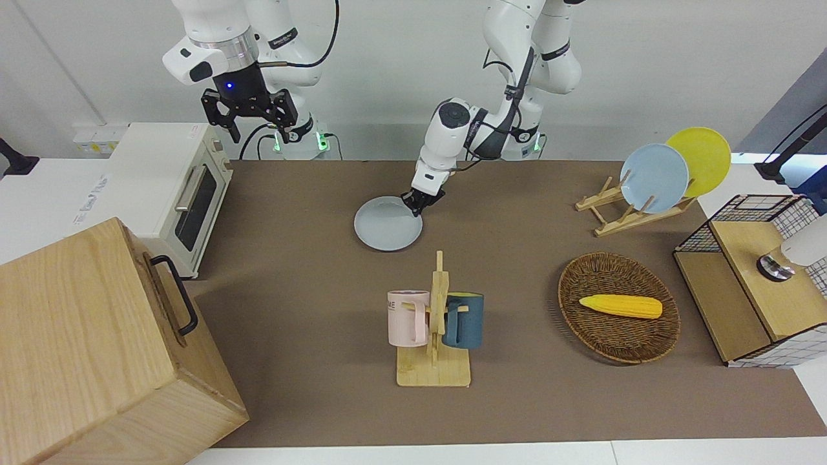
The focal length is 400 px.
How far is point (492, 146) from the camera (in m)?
0.909
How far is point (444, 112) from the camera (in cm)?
84.1
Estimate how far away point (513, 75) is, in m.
0.873
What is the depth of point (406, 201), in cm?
103.1
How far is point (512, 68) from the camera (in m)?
0.867
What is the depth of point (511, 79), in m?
0.880
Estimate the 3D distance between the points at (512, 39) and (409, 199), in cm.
44.2
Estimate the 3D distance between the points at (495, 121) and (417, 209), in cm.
31.9
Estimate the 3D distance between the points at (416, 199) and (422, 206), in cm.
5.2
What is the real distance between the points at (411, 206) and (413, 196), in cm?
4.4
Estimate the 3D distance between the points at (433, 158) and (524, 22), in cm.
33.7
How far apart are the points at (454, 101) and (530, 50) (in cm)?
19.3
